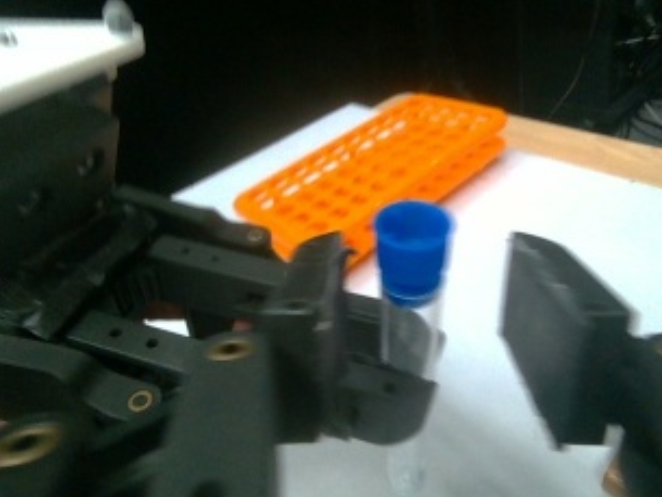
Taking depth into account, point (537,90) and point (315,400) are 162.4 centimeters apart.
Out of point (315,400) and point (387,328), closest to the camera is point (315,400).
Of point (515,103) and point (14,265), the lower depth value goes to point (14,265).
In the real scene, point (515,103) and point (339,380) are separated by 163.8 centimeters, point to point.
